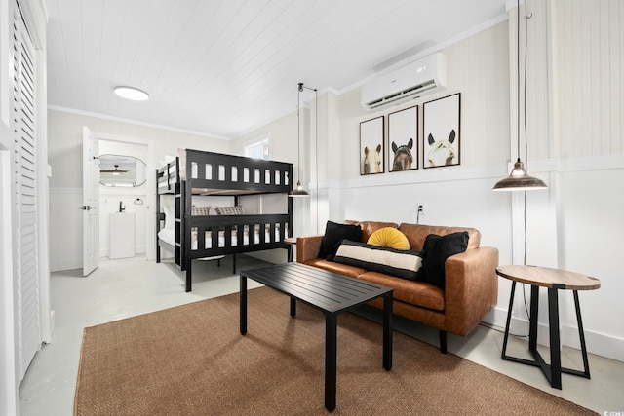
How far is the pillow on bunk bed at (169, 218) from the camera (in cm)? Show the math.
Edge pixels: (168, 204), (169, 229)
True span ≈ 39.1 cm
Span in pixels = √((169 - 168)² + (229 - 204)²) = 25 px
Focal length ≈ 260 px
Distance from the camera = focal length · true span / span in pixels = 260 · 39.1 / 25 = 406.6 cm
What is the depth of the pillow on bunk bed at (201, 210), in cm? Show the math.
Edge pixels: (191, 210), (209, 211)
True span ≈ 32.3 cm
Span in pixels = √((209 - 191)² + (211 - 210)²) = 18 px
Distance from the camera = focal length · true span / span in pixels = 260 · 32.3 / 18 = 466.6 cm
